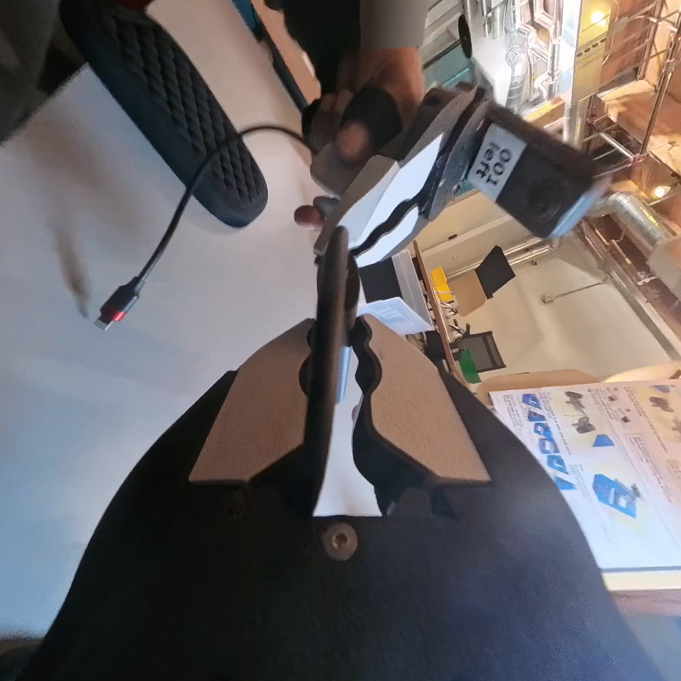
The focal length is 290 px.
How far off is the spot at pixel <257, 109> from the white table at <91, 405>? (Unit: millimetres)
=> 480
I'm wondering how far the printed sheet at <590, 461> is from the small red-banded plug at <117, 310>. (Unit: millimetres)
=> 683
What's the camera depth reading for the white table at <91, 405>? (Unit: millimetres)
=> 145
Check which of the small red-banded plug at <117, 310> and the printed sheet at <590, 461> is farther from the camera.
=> printed sheet
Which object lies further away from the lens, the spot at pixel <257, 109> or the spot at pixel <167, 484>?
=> spot at pixel <257, 109>
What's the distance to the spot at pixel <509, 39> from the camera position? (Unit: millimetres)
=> 4227
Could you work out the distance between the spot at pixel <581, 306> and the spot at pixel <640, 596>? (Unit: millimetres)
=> 3779
